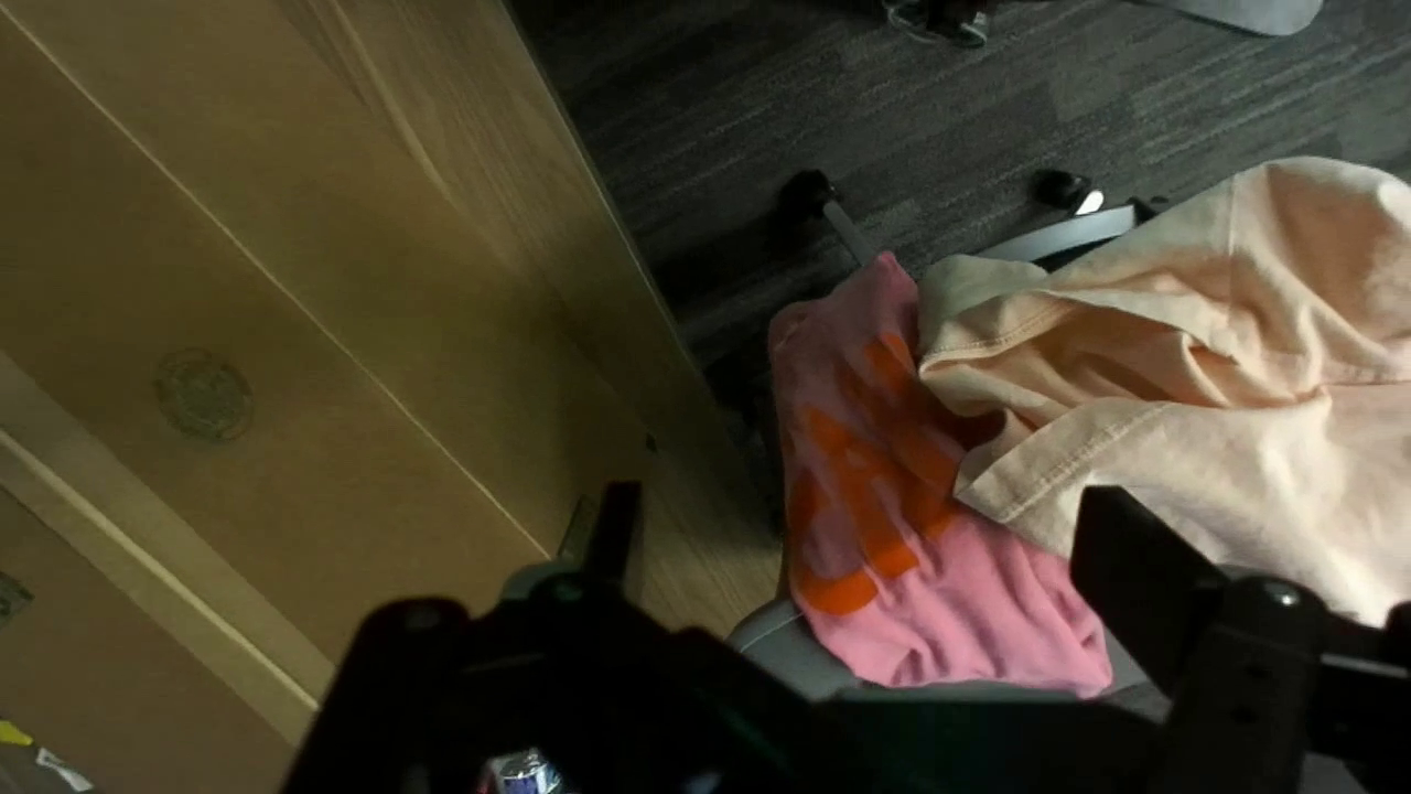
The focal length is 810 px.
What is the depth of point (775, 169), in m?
1.348
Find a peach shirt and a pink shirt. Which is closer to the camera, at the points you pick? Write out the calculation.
Peach shirt: at (1246, 365), depth ≈ 28.6 cm
Pink shirt: at (970, 607), depth ≈ 33.0 cm
Comparison: 28.6 < 33.0
Closer: peach shirt
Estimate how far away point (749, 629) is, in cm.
35.8
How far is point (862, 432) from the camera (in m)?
0.385
